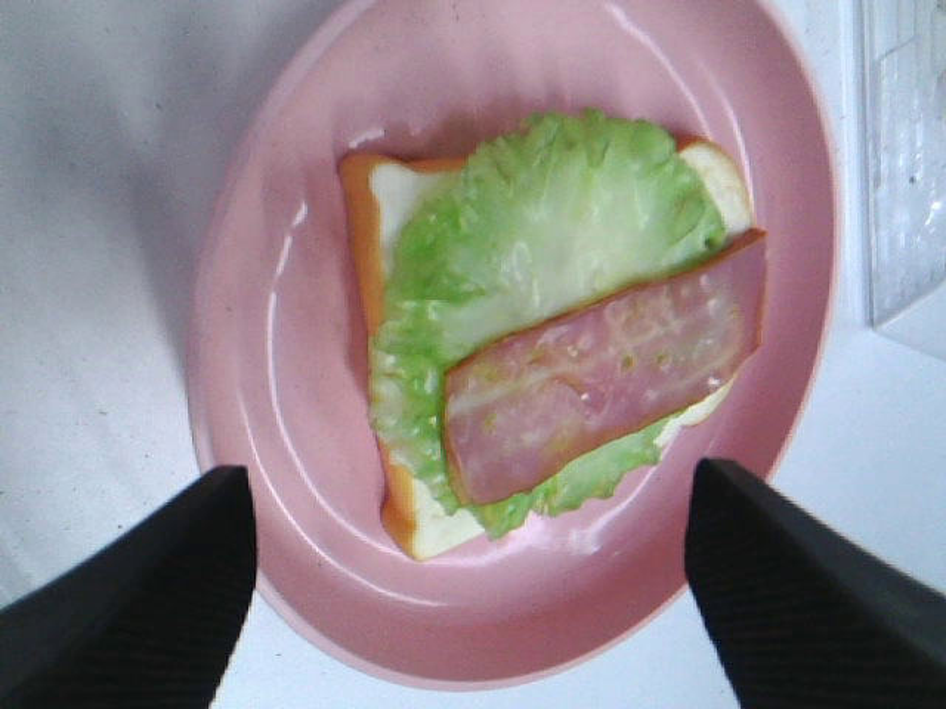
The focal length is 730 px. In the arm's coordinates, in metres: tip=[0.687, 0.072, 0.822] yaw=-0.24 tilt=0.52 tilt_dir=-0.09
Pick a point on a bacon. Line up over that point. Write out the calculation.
Bacon: pixel (597, 371)
Going straight down, the gripper lands at: (303, 359)
Error right in the picture ~ 0.073 m
Error up in the picture ~ -0.006 m
Picture right, in the arm's axes = (cos(yaw), sin(yaw)) = (cos(-0.24), sin(-0.24)) = (0.971, -0.238)
Picture up, in the arm's axes = (-sin(yaw), cos(yaw)) = (0.238, 0.971)
Move = error right * picture right + error up * picture up = 0.073 * (0.971, -0.238) + (-0.006) * (0.238, 0.971) = (0.069, -0.023) m
New position = tip + move = (0.687, 0.072) + (0.069, -0.023) = (0.756, 0.049) m
Distance to move = sqrt(0.069**2 + (-0.023)**2) = 0.073 m
Already lined up (within 0.02 m)? 0.073 >= 0.02, so no
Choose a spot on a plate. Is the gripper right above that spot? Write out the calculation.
Plate: pixel (280, 371)
Going straight down, the gripper lands at: (303, 359)
Error right in the picture ~ -0.007 m
Error up in the picture ~ -0.003 m
Picture right, in the arm's axes = (cos(yaw), sin(yaw)) = (cos(-0.24), sin(-0.24)) = (0.971, -0.238)
Picture up, in the arm's axes = (-sin(yaw), cos(yaw)) = (0.238, 0.971)
Move = error right * picture right + error up * picture up = -0.007 * (0.971, -0.238) + (-0.003) * (0.238, 0.971) = (-0.008, -0.001) m
New position = tip + move = (0.687, 0.072) + (-0.008, -0.001) = (0.679, 0.071) m
Distance to move = sqrt((-0.008)**2 + (-0.001)**2) = 0.008 m
Lined up (within 0.02 m)? 0.008 < 0.02, so yes
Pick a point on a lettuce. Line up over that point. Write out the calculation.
Lettuce: pixel (546, 222)
Going straight down, the gripper lands at: (303, 359)
Error right in the picture ~ 0.056 m
Error up in the picture ~ 0.036 m
Picture right, in the arm's axes = (cos(yaw), sin(yaw)) = (cos(-0.24), sin(-0.24)) = (0.971, -0.238)
Picture up, in the arm's axes = (-sin(yaw), cos(yaw)) = (0.238, 0.971)
Move = error right * picture right + error up * picture up = 0.056 * (0.971, -0.238) + 0.036 * (0.238, 0.971) = (0.063, 0.022) m
New position = tip + move = (0.687, 0.072) + (0.063, 0.022) = (0.750, 0.094) m
Distance to move = sqrt(0.063**2 + 0.022**2) = 0.067 m
Already lined up (within 0.02 m)? 0.067 >= 0.02, so no
